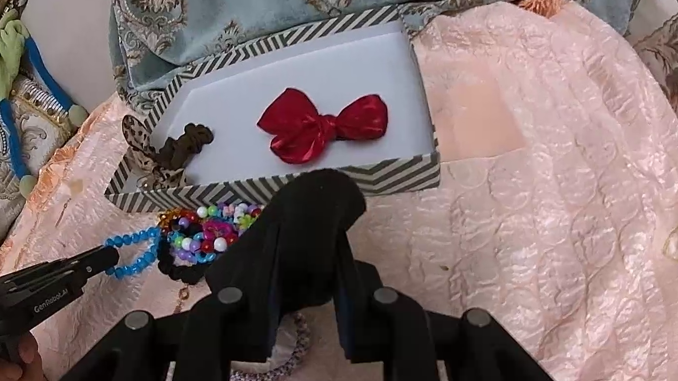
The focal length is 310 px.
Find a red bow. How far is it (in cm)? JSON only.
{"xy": [303, 131], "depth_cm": 24.0}
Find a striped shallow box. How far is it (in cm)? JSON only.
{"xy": [408, 174], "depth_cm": 18.2}
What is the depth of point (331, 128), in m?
0.237
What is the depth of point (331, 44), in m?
0.358
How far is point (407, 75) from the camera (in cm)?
27.3
